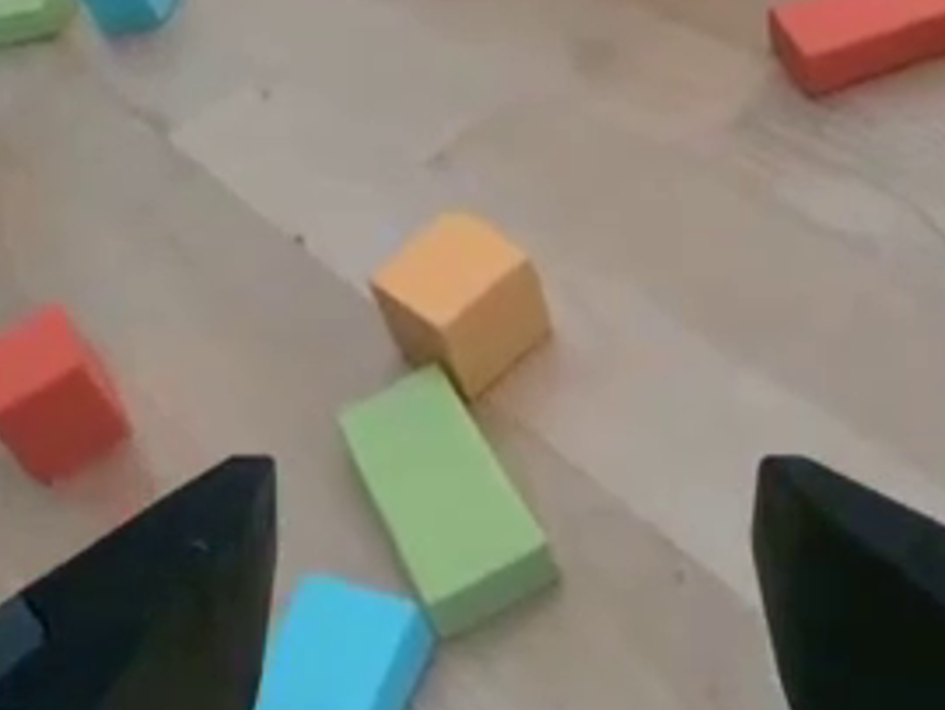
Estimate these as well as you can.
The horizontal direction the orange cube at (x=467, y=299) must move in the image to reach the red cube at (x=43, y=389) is left.
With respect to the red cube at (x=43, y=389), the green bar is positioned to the right in the frame.
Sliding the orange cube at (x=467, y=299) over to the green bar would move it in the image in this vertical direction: down.
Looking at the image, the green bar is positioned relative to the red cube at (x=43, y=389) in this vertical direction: down.
